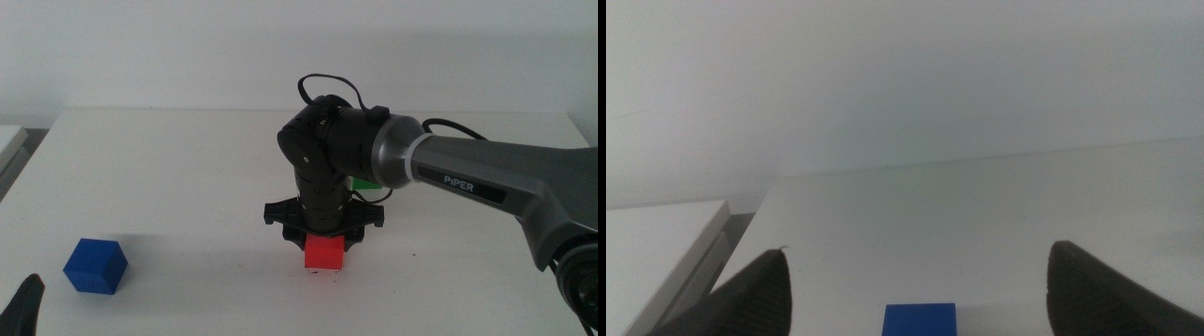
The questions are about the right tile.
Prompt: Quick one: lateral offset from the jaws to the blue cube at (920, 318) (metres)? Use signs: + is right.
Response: 0.007

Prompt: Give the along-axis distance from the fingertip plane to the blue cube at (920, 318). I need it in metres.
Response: 0.136

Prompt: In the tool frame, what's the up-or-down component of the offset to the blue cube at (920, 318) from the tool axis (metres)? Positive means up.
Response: -0.130

